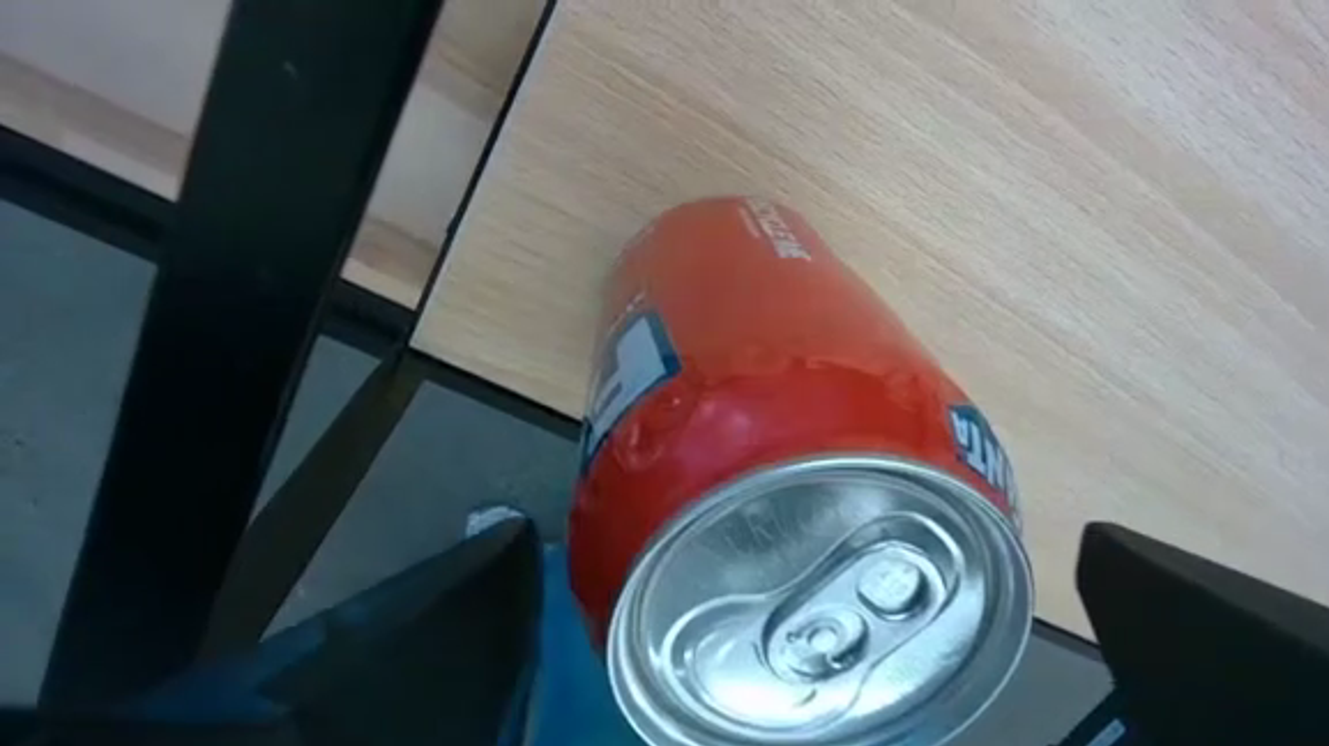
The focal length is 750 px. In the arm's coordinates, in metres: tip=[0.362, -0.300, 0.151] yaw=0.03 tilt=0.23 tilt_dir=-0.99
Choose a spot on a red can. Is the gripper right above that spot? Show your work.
Red can: at (772, 507)
Where the gripper would land: (812, 551)
Offset right in the image ≈ -0.008 m
Offset up in the image ≈ 0.018 m
Image right, in the arm's axes = (cos(yaw), sin(yaw)) = (cos(0.03), sin(0.03)) = (1.000, 0.030)
Image up, in the arm's axes = (-sin(yaw), cos(yaw)) = (-0.030, 1.000)
Move = offset right × image right + offset up × image up = -0.008 × (1.000, 0.030) + 0.018 × (-0.030, 1.000) = (-0.009, 0.018) m
Target = tip + move = (0.362, -0.300) + (-0.009, 0.018) = (0.353, -0.282) m
Length of the move = √((-0.009)² + 0.018²) = 0.02012 m
Lined up (within 0.02 m)? 0.02012 ≥ 0.02, so no
